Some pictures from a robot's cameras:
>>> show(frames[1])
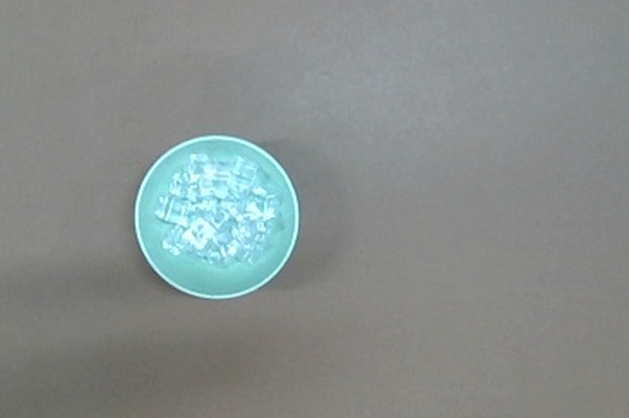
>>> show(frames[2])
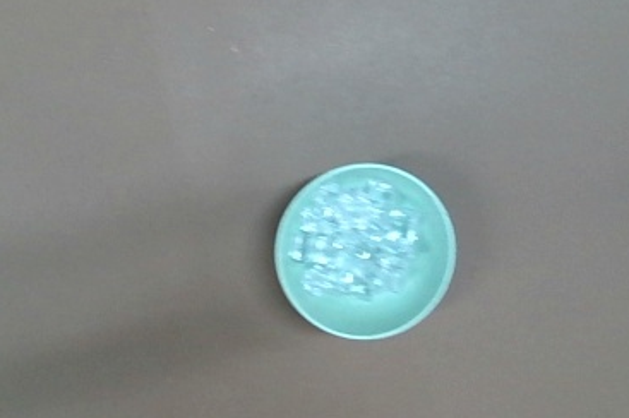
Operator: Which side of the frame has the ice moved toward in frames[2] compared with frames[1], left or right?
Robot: Right.
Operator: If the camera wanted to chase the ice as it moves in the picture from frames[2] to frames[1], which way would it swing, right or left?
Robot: Left.
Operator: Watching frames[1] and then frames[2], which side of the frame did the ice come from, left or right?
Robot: Left.
